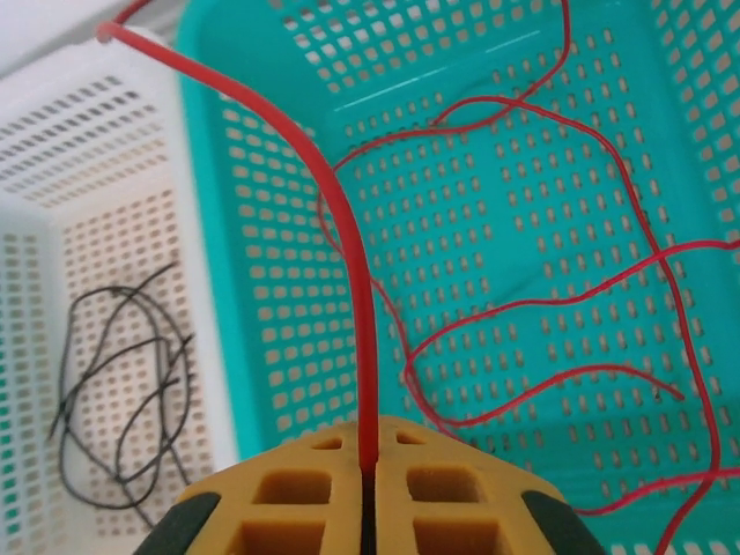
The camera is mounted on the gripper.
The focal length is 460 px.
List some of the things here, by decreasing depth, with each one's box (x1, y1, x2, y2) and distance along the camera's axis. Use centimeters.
black wire: [49, 264, 193, 527], 33.9 cm
white plastic basket: [0, 40, 235, 555], 30.4 cm
teal plastic basket: [178, 0, 740, 554], 26.4 cm

